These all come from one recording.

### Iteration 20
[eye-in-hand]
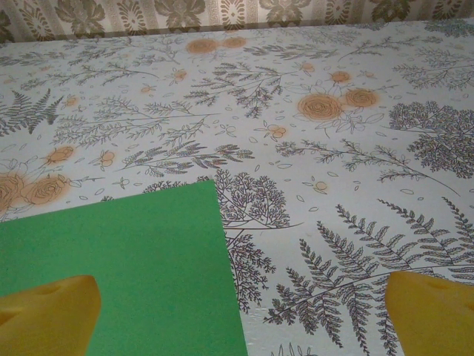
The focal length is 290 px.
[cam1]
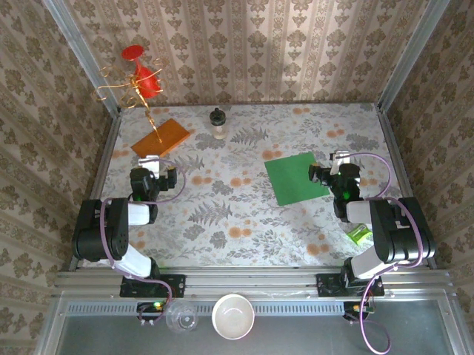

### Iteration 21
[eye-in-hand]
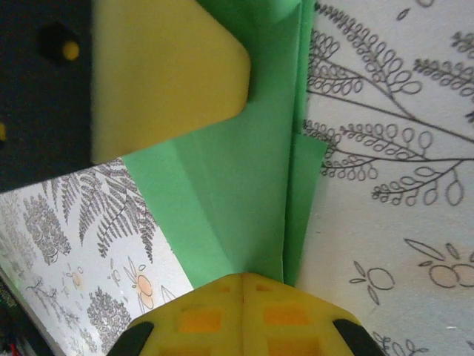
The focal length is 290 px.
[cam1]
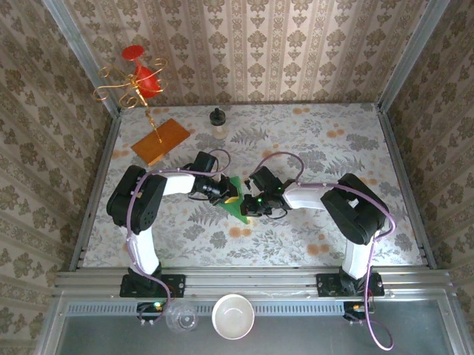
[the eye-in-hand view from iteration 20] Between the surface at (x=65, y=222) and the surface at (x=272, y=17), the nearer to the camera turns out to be the surface at (x=65, y=222).
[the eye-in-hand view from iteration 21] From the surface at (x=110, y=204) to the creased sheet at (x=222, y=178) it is eight centimetres.
